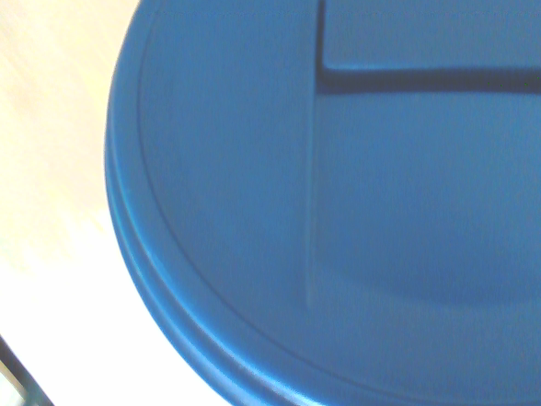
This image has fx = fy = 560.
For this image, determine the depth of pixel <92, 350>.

476 mm

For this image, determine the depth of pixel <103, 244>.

419 mm

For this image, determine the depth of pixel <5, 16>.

329 mm

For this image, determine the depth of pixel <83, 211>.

403 mm

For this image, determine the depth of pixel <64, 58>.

343 mm

